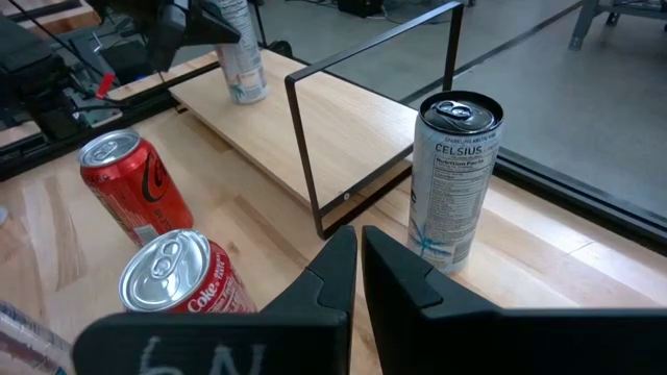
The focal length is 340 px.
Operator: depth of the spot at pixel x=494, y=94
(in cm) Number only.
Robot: 206.4
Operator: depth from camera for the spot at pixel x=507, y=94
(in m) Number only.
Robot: 2.048
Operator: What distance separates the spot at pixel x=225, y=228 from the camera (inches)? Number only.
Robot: 15.1
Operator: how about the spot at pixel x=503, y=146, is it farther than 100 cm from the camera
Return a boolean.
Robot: True
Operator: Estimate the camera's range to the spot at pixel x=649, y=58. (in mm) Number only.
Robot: 2135
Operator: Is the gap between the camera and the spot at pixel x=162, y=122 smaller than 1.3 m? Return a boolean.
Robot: True
